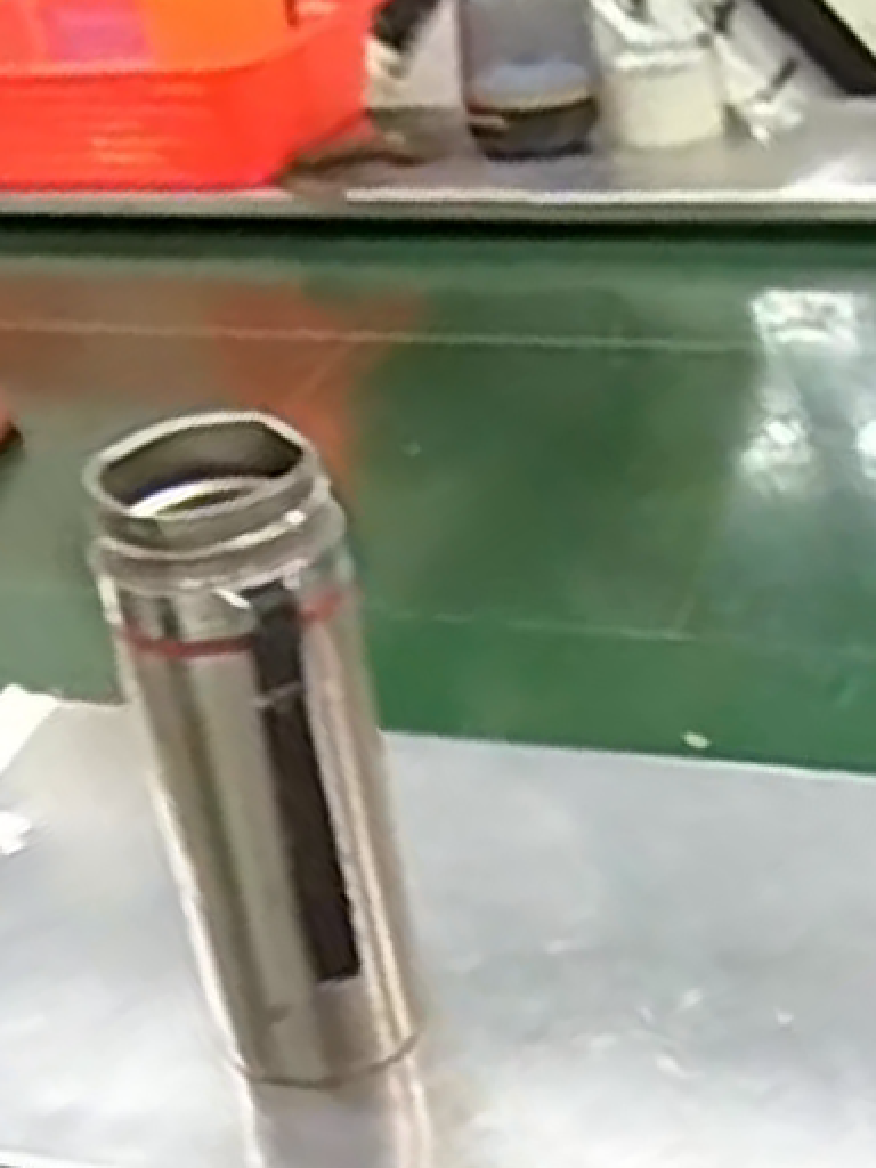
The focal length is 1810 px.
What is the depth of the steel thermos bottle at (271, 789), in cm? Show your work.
Edges: (186, 415), (351, 1079)
Real size ≈ 20.6 cm
Size in pixels = √((351 − 186)² + (1079 − 415)²) = 684 px
Depth = focal length × real size / size in pixels = 1810 × 20.6 / 684 = 54.5 cm
